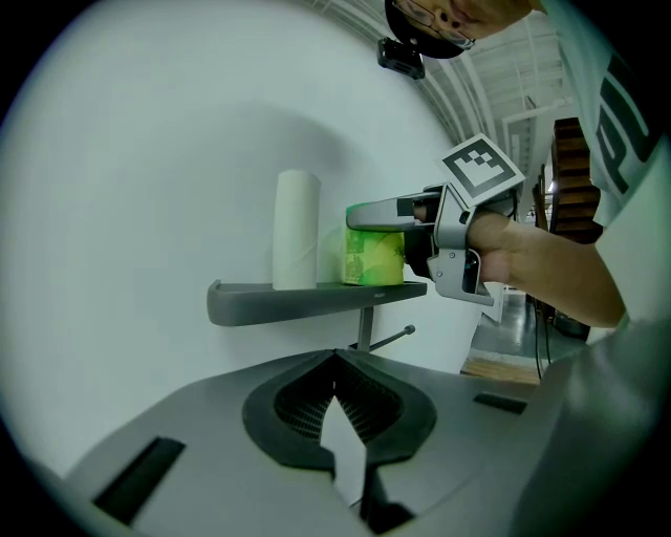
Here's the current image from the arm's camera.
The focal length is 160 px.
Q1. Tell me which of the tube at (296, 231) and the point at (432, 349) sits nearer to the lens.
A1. the tube at (296, 231)

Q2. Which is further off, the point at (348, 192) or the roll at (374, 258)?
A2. the point at (348, 192)

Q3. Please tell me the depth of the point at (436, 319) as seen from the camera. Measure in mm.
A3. 505 mm

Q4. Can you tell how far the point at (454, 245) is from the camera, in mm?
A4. 127 mm

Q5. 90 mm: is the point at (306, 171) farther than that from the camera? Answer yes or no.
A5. yes

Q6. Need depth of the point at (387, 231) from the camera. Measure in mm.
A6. 176 mm

